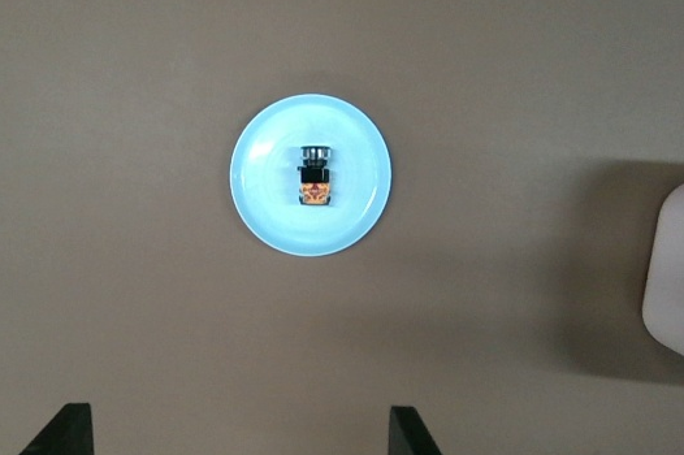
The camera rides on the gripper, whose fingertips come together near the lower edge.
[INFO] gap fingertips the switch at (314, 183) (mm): 429
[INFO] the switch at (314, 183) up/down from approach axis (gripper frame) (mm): up by 93
